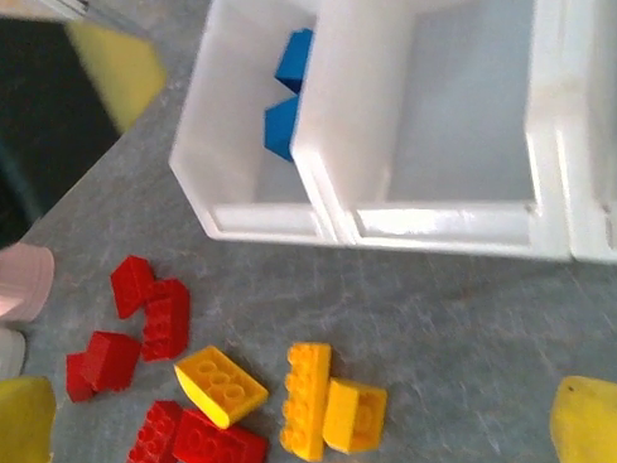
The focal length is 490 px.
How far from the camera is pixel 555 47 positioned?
192 millimetres

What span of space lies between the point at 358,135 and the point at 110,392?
1.063 feet

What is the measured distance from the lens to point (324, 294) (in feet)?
1.072

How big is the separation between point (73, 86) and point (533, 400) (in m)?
0.235

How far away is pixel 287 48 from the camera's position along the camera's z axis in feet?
1.188

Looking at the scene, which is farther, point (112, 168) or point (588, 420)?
point (112, 168)

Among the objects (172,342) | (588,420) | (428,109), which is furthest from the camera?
(172,342)

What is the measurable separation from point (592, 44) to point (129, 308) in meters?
0.371

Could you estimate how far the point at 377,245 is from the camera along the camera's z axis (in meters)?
0.277

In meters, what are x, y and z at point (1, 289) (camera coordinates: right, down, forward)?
(-0.323, 0.061, 0.514)

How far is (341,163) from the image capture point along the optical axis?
27.1 centimetres

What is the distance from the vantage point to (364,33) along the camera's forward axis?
285 millimetres

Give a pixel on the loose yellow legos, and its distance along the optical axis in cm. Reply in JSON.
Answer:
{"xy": [311, 403], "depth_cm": 28.7}

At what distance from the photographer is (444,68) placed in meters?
0.312

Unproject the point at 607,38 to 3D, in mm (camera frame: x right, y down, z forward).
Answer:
(140, -90, 228)

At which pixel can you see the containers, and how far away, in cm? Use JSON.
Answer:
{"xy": [323, 106], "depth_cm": 26.2}

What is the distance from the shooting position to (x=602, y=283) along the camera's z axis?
0.232 meters

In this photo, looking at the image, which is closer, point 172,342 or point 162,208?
point 172,342

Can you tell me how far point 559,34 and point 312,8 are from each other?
7.79 inches
